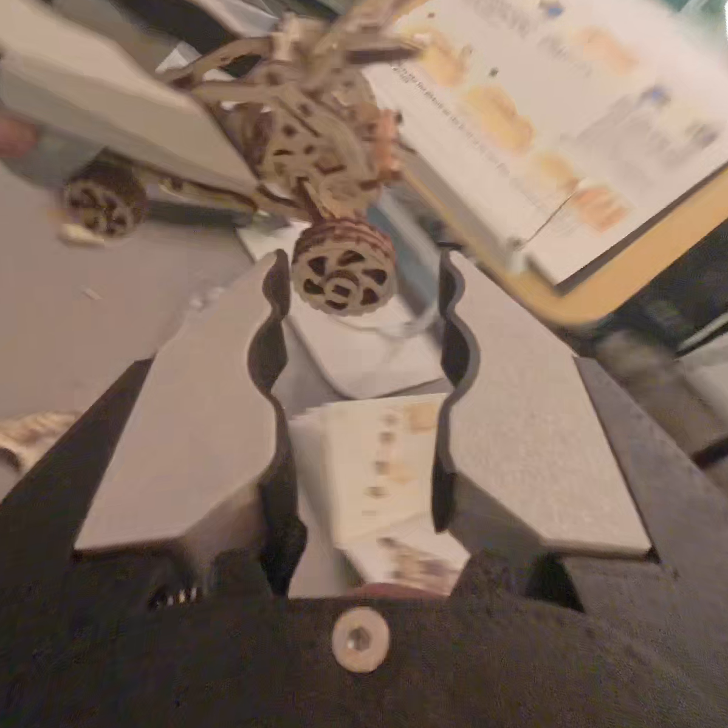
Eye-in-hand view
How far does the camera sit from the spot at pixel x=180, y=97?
Looks like 0.122 metres.
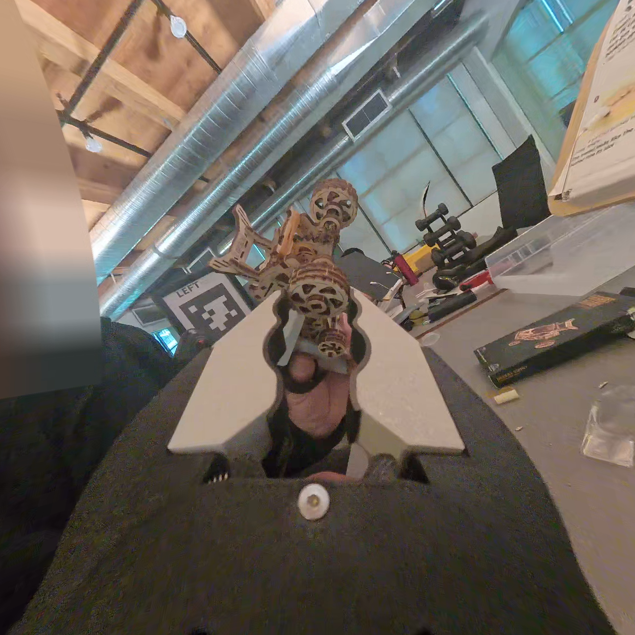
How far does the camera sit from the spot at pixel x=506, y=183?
Looks like 1.474 metres.
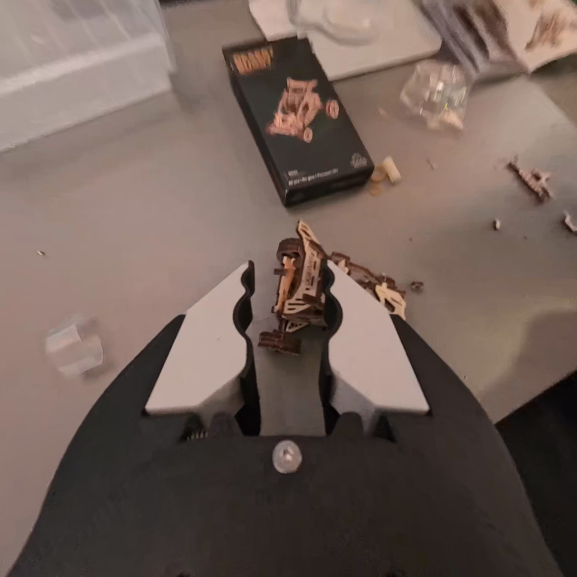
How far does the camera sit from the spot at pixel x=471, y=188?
Looks like 0.264 metres.
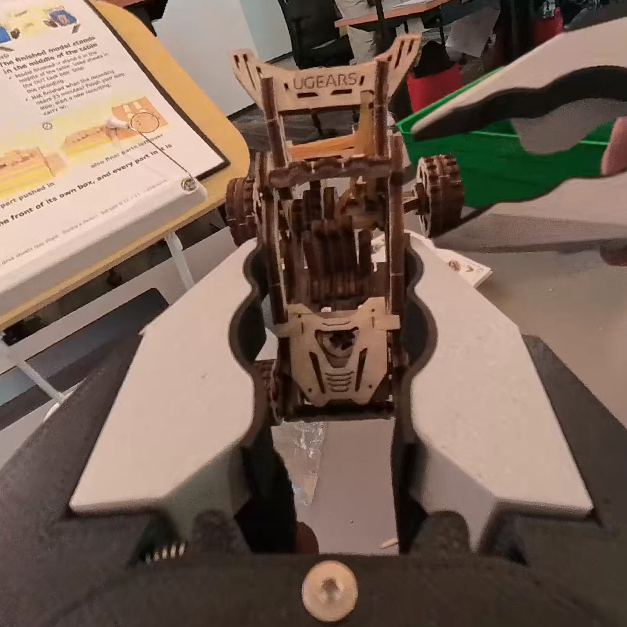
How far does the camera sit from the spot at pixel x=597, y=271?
Looks like 0.377 metres.
